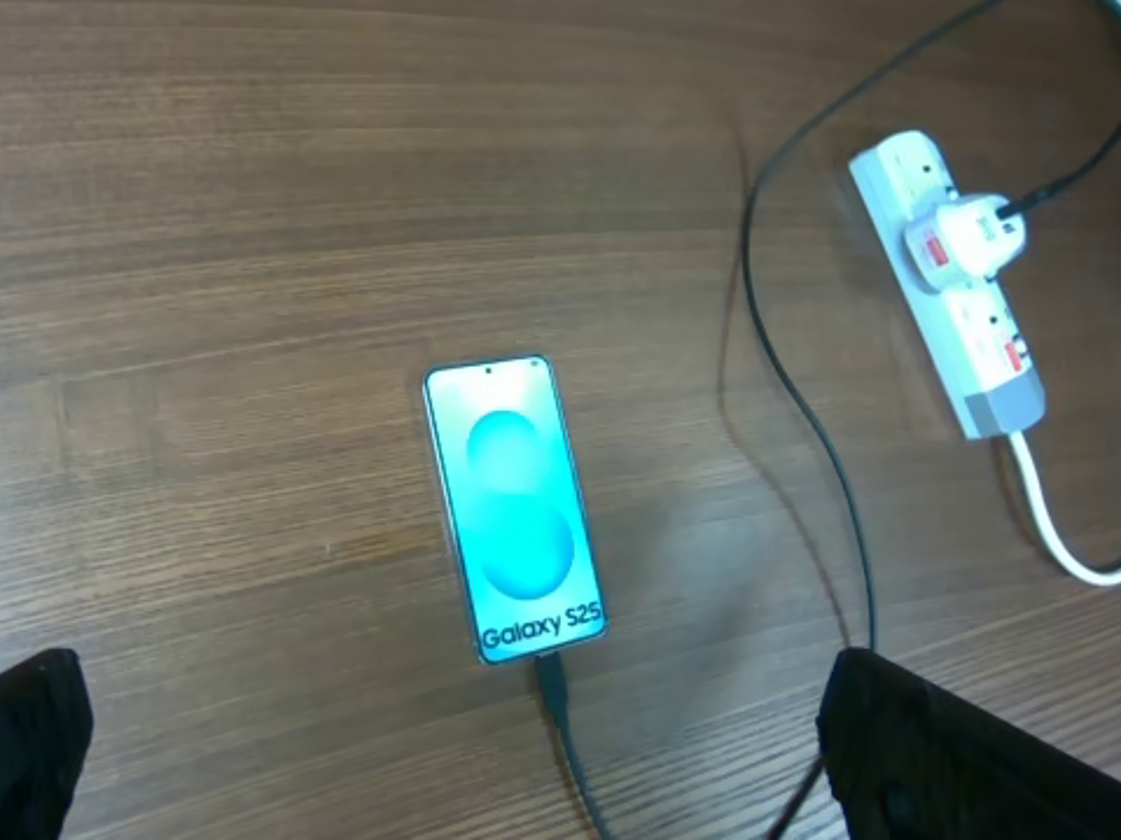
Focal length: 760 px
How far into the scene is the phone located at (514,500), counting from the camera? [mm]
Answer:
Close to 378 mm.
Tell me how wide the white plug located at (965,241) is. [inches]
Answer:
2.7 in, roughly.
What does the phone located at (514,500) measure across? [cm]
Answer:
The phone located at (514,500): about 7.0 cm.
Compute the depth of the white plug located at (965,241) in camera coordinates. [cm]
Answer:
Estimated at 44.8 cm.
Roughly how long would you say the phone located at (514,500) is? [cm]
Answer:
Probably 14.5 cm.
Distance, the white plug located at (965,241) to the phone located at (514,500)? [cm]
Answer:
I'd say 32.0 cm.
